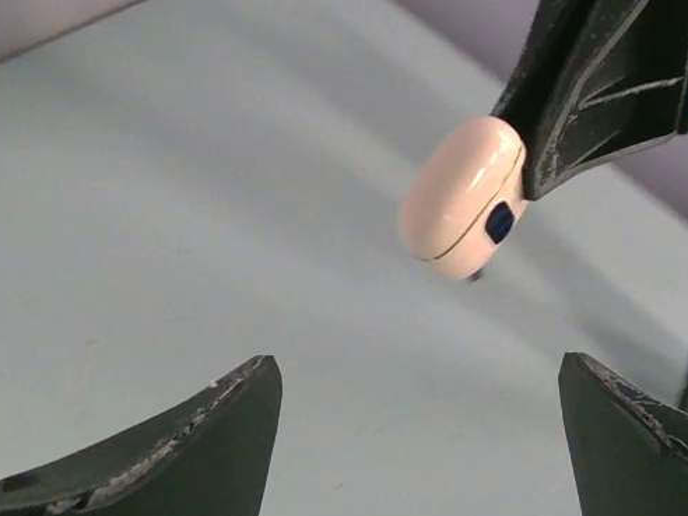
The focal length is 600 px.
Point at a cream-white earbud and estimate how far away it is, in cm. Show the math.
Location: (463, 206)
Edge pixels: (424, 260), (514, 130)
Size in pixels = √((514 − 424)² + (260 − 130)²) = 158 px
True size ≈ 5.1 cm
Depth = focal length × true size ÷ size in pixels = 600 × 5.1 ÷ 158 = 19.4 cm
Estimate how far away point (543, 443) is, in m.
0.543
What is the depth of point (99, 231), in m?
0.486
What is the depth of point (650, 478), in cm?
8.9
